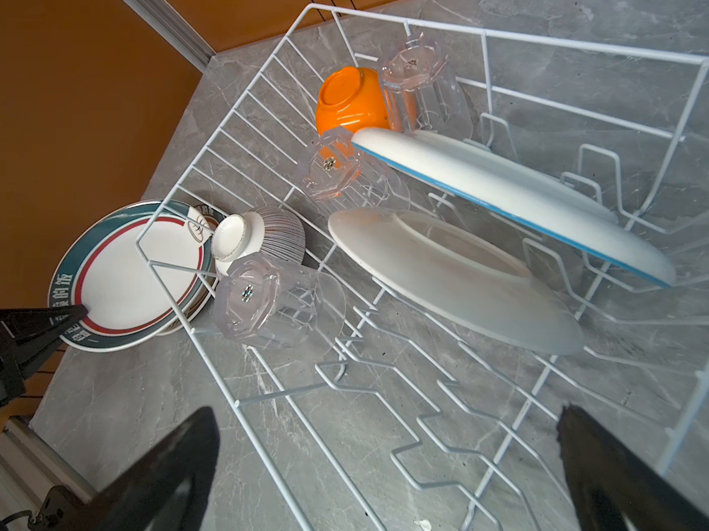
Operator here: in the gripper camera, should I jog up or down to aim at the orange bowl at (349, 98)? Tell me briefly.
Up, toward the orange bowl.
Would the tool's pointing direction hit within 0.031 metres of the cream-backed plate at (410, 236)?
Yes
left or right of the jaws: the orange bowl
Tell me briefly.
For the orange bowl, it's left.
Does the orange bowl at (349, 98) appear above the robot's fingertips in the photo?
Yes.
